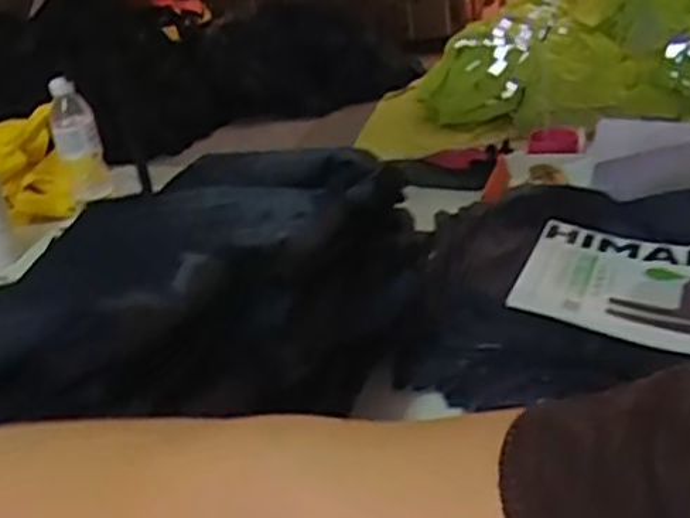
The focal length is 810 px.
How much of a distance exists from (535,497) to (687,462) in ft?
0.120

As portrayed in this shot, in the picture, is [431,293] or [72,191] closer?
[431,293]

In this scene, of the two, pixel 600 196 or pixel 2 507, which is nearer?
pixel 2 507

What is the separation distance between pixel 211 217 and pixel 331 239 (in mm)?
103

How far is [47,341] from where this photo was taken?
420 millimetres

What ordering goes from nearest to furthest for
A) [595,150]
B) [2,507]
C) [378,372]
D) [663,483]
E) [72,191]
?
[663,483] → [2,507] → [378,372] → [595,150] → [72,191]

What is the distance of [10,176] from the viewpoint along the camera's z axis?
1255 mm

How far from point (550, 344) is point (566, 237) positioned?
22.9 centimetres

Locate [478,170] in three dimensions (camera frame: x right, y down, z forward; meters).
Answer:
(0.186, -0.123, 1.143)

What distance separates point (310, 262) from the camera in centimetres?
65.5

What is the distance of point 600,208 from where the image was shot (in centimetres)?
104.3

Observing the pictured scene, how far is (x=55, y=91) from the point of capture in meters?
1.150

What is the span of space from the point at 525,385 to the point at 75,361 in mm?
409

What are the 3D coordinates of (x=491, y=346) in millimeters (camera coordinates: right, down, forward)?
(135, 80, 758)

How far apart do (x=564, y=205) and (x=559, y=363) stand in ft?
1.168

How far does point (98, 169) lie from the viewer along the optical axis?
3.894 ft

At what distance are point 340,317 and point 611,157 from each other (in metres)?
0.466

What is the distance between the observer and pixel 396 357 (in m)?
0.746

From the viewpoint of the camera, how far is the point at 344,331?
2.317 feet

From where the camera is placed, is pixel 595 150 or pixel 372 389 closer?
pixel 372 389

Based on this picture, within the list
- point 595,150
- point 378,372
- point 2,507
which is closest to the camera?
point 2,507

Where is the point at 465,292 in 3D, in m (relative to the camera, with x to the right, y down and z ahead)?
(0.118, 0.033, 0.801)

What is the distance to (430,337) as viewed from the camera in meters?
0.760
